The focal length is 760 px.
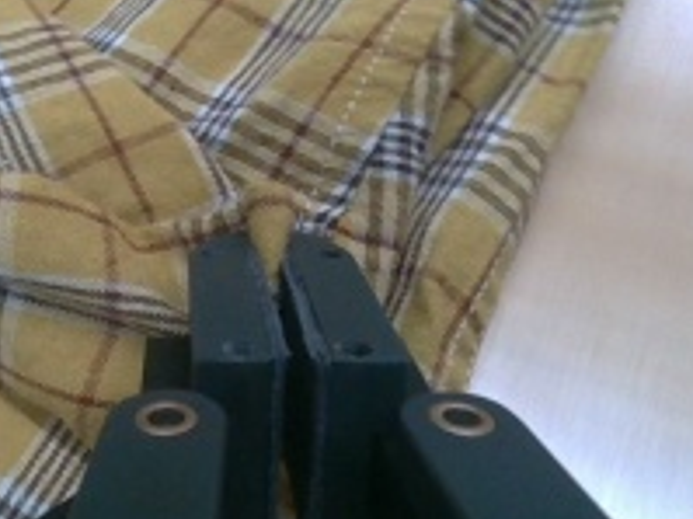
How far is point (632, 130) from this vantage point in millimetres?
139

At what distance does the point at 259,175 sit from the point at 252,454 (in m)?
0.058

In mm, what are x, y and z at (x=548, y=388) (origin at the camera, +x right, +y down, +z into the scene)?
(27, 18, 112)

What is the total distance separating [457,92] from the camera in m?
0.132

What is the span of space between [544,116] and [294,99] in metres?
0.040

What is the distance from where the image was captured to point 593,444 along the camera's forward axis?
0.125 meters

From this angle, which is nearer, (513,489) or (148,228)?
(513,489)

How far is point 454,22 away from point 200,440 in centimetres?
8.9

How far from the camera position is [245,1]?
0.151 metres

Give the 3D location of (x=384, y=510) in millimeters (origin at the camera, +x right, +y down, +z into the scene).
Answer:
(3, 25, 77)

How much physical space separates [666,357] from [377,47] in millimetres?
69

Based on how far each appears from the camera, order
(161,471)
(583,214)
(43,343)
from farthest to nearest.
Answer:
(583,214) → (43,343) → (161,471)

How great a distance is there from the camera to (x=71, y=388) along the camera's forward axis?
0.098 m

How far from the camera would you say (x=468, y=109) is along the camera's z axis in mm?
133

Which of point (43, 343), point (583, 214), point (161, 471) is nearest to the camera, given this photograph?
point (161, 471)

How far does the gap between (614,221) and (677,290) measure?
0.022 m

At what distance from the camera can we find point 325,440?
7.7 centimetres

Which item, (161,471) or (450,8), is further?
(450,8)

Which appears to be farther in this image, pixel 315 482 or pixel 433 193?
pixel 433 193

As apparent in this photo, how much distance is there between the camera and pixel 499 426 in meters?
0.073

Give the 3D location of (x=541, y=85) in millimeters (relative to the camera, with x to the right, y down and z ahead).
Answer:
(31, -29, 132)

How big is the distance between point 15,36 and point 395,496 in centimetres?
11.1

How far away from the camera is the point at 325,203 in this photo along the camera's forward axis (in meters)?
0.118
